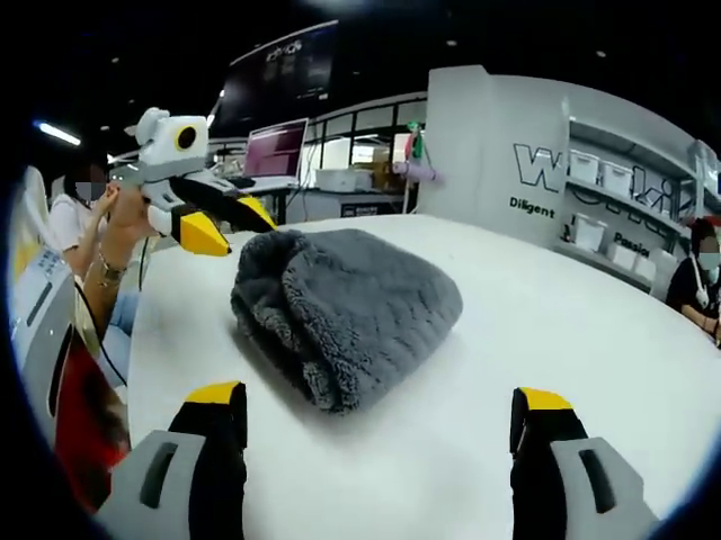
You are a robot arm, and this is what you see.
**i need the depth for the monitor at (x=275, y=152)**
0.76 m.

**Compare the surface at (x=290, y=345) with the towel at (x=349, y=298): which one is closer to the camera?**
The surface at (x=290, y=345).

**depth of the table at (x=542, y=326)**
0.26 m.

**Give the depth of the surface at (x=384, y=207) relative to the camera.**
2.66 m.

